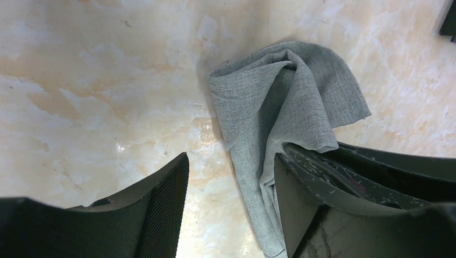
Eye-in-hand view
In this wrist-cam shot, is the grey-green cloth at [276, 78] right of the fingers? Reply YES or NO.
YES
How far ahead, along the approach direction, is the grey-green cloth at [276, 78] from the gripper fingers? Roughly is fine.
About 0.07 meters along the axis.
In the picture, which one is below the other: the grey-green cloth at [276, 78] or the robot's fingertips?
The robot's fingertips appear below the grey-green cloth at [276, 78] in the picture.
